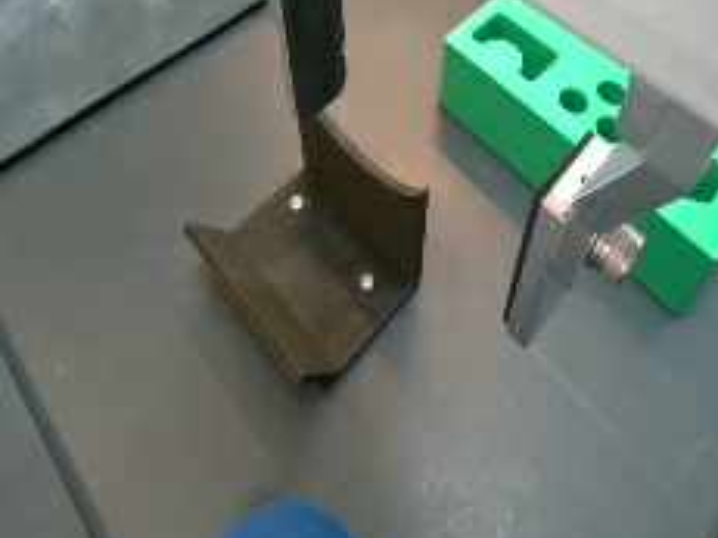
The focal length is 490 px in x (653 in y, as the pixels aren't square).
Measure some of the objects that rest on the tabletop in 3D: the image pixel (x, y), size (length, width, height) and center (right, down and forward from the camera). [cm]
black metal bracket: [324, 262], [11.9, 10.6, 6.0], [-3.6, -0.9, 32.4] cm

